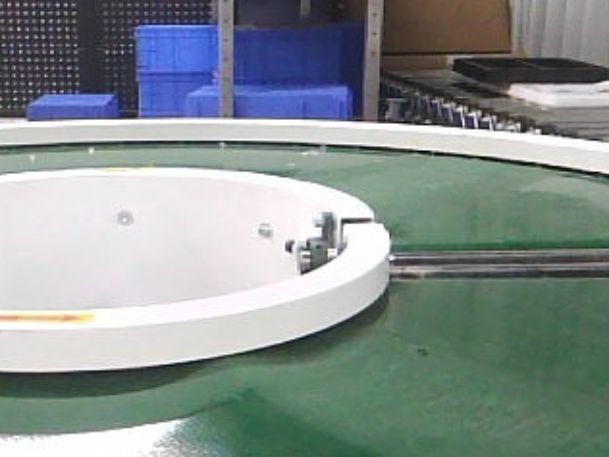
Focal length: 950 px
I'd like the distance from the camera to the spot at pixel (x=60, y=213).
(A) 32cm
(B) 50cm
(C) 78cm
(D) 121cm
(D) 121cm
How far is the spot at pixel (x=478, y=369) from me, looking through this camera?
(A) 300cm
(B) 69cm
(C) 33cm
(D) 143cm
(B) 69cm
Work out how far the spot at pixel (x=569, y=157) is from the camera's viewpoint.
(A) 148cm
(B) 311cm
(A) 148cm
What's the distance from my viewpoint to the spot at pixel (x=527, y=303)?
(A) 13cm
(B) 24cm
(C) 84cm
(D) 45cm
(C) 84cm
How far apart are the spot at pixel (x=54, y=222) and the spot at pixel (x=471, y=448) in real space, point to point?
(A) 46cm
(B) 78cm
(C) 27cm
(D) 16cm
(B) 78cm
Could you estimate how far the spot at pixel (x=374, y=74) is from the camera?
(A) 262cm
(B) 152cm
(A) 262cm
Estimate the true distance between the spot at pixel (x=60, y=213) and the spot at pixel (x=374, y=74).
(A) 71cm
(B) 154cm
(B) 154cm
